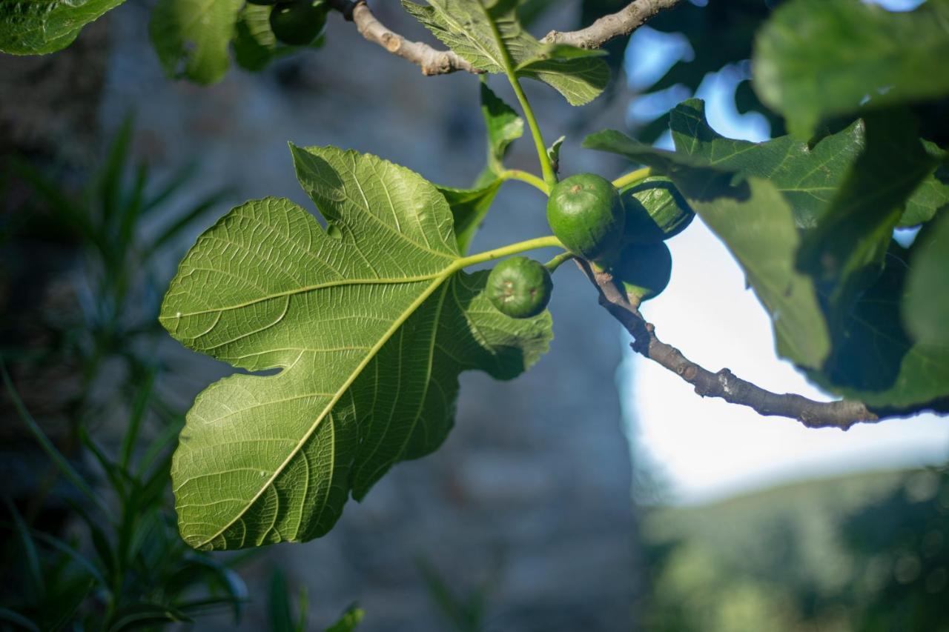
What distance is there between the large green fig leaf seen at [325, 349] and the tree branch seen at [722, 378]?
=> 16 cm
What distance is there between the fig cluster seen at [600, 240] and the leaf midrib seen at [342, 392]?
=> 13 cm
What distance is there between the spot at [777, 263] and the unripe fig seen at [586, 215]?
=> 8 cm
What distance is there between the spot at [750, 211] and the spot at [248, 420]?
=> 22 cm
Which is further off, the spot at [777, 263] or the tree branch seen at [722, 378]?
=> the tree branch seen at [722, 378]
